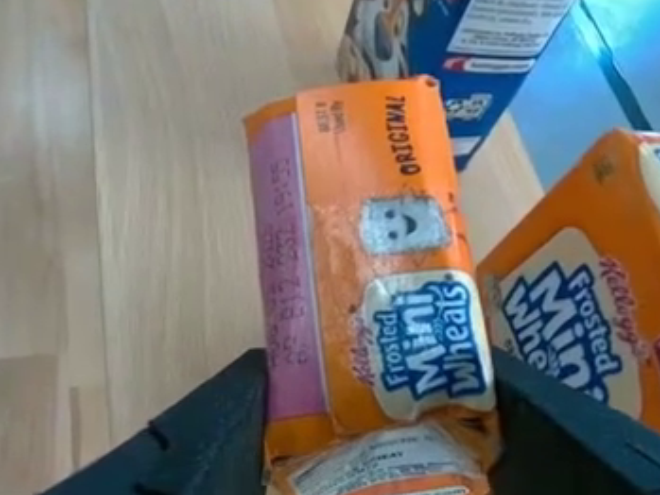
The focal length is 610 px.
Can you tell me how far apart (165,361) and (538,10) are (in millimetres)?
166

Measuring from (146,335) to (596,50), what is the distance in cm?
215.1

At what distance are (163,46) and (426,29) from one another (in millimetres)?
129

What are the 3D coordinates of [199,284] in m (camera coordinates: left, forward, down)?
(0.048, 0.225, 0.014)

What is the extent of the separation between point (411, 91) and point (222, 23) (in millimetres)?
207

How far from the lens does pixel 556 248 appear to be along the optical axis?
0.15m

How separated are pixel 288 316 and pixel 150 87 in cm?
19.7

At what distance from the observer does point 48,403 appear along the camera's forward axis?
0.33m

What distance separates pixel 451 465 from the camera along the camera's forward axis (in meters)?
0.10

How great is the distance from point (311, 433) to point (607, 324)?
0.08 meters

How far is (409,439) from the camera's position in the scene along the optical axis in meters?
0.09

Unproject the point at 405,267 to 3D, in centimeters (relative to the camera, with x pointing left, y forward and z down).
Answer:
(-1.2, 9.8, 0.3)

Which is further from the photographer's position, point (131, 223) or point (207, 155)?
point (207, 155)

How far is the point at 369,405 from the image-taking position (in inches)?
3.58

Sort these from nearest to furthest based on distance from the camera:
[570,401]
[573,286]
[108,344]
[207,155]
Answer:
[570,401] < [573,286] < [108,344] < [207,155]

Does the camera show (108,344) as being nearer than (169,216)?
Yes

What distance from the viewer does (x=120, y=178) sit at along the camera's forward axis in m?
0.24

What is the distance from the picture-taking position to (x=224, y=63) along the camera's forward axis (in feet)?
0.92

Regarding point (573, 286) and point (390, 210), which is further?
point (573, 286)

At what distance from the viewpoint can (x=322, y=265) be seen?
0.10 meters

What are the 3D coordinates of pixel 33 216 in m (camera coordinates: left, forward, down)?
(0.186, 0.382, -0.019)

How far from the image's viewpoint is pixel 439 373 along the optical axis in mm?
91

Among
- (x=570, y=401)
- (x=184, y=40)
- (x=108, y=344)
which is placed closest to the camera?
(x=570, y=401)
